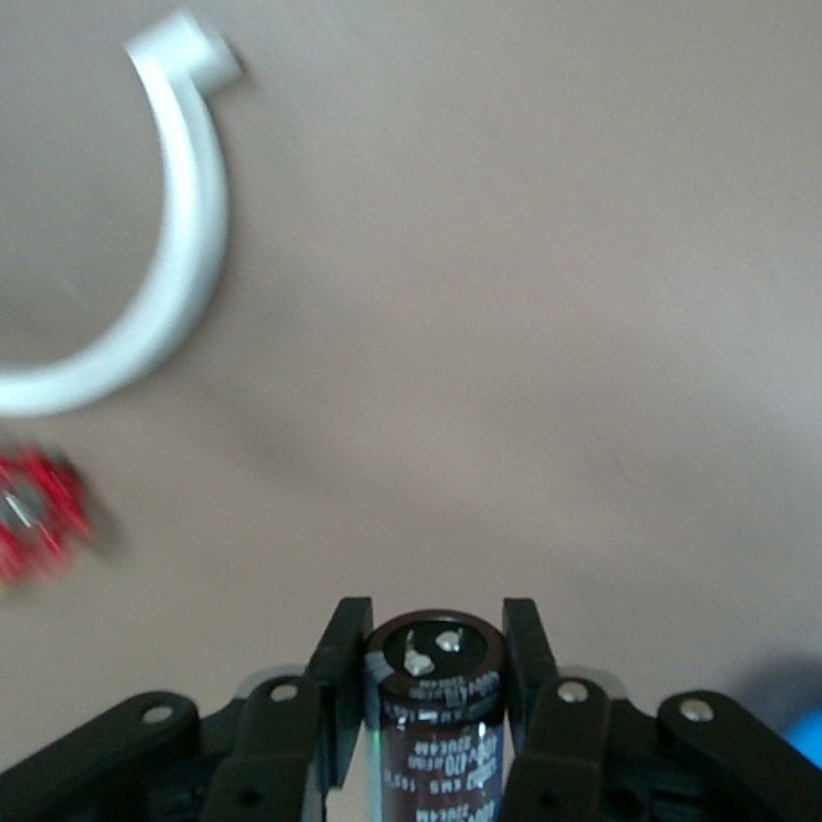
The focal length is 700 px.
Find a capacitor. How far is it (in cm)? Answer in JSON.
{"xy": [437, 717], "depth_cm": 13.2}
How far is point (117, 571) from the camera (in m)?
0.30
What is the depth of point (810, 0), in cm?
24.0
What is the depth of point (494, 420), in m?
0.28
